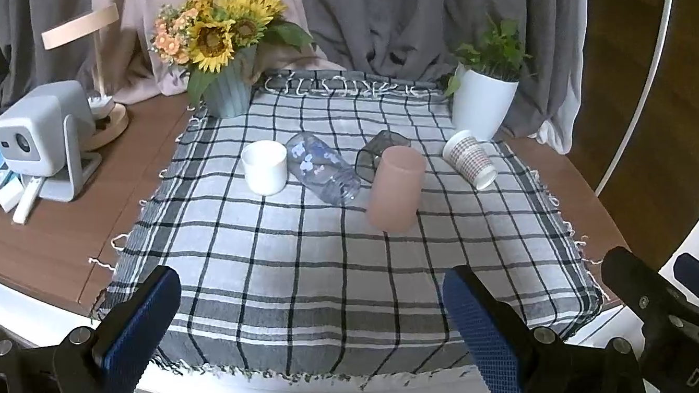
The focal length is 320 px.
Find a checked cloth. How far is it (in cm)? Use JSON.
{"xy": [315, 266], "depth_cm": 39.4}
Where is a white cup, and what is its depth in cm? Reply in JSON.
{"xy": [264, 166], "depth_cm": 45.0}
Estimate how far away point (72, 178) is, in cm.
44.3
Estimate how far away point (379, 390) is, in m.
0.471
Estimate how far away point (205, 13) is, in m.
0.488
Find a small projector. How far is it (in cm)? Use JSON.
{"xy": [40, 135], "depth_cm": 36.5}
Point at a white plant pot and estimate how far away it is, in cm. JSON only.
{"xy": [484, 101], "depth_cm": 57.3}
